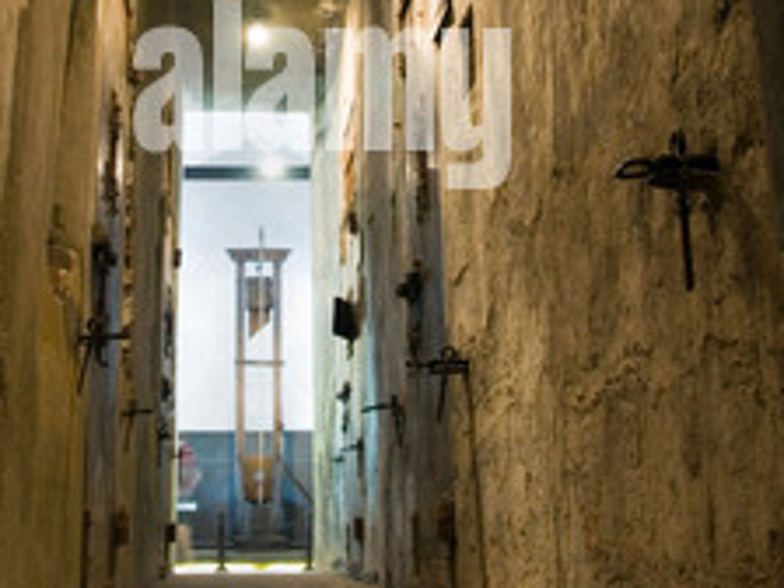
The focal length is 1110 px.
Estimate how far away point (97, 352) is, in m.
4.715
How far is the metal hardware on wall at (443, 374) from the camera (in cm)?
468.0
